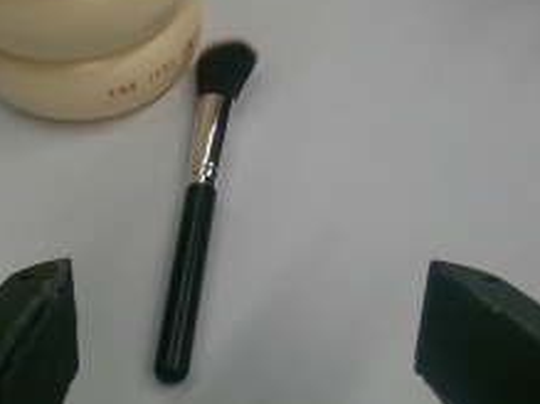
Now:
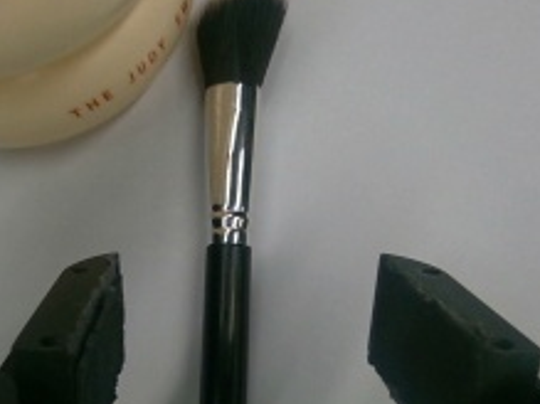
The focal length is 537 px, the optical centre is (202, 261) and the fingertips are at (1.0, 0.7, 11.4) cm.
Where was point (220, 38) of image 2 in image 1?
[211, 68]
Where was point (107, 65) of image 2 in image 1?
[136, 65]
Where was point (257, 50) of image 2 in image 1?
[235, 79]
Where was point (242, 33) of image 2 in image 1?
[226, 68]
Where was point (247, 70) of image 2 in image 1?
[229, 89]
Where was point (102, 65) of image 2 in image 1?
[133, 64]
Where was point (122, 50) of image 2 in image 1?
[147, 58]
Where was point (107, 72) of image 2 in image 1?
[136, 70]
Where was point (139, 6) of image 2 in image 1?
[161, 34]
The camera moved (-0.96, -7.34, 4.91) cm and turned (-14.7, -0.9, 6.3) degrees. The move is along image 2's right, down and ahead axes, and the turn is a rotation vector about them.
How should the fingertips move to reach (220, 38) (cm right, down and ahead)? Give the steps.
Match in image 1: (211, 68)
Lens distortion: small
Without the rotation = (211, 68) rotated by (14.7, 0.9, -6.3) degrees = (189, -108)
Parallax in y = -108 − 38 = -146 px
Pixels from centre = -108 − 261 = -369 px
Depth = (focal length × move down − pixels from centre × move ahead) / parallax = (537 × (-7.34) − (-369) × 4.91) / (-146) = (-3941.58 − (-1811.79)) / (-146) = -2129.79 / (-146) = 14.6 cm
Right of the camera = (x − centre x) × depth / focal length = (220 − 202) × 14.6 / 537 = 0.5 cm
Down from the camera = (y − centre y) × depth / focal length = (38 − 261) × 14.6 / 537 = -6.1 cm
From the fingertips = (right, down, depth) − fingertips = (0.5, -6.1, 14.6) − (1.0, 0.7, 11.4) = (-0.5, -6.8, 3.2) cm
Between the fingers? no
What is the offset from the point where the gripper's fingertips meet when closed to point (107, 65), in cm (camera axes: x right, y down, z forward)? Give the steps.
Match in image 1: (136, 65)
Lens distortion: small
Without the rotation = (136, 65) rotated by (14.7, 0.9, -6.3) degrees = (104, -101)
Parallax in y = -101 − 65 = -166 px
Pixels from centre = -101 − 261 = -362 px
Depth = (focal length × move down − pixels from centre × move ahead) / parallax = (537 × (-7.34) − (-362) × 4.91) / (-166) = (-3941.58 − (-1777.42)) / (-166) = -2164.16 / (-166) = 13.0 cm
Right of the camera = (x − centre x) × depth / focal length = (107 − 202) × 13.0 / 537 = -2.3 cm
Down from the camera = (y − centre y) × depth / focal length = (65 − 261) × 13.0 / 537 = -4.7 cm
From the fingertips = (right, down, depth) − fingertips = (-2.3, -4.7, 13.0) − (1.0, 0.7, 11.4) = (-3.3, -5.4, 1.6) cm
Between the fingers? no
